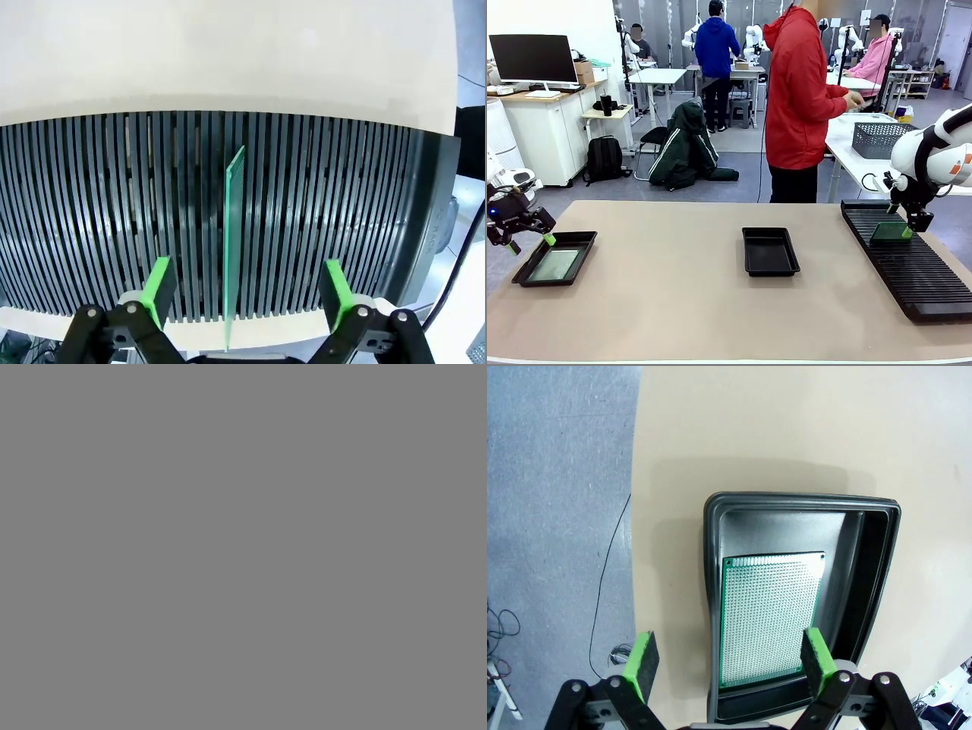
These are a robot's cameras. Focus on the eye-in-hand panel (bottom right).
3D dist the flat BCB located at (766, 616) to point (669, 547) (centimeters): 9
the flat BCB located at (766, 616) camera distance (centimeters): 20
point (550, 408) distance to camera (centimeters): 75
